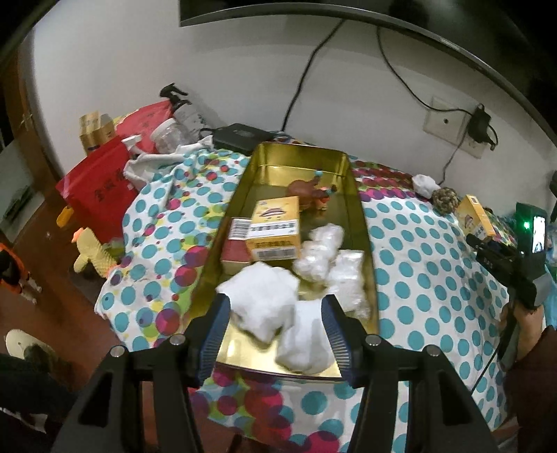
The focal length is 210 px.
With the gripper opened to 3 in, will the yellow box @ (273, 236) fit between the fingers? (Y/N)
Y
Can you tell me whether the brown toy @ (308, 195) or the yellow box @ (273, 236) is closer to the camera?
Closer: the yellow box
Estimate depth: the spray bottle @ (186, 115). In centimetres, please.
Maybe 41.7 cm.
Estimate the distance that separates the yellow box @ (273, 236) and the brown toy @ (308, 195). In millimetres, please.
roughly 102 mm
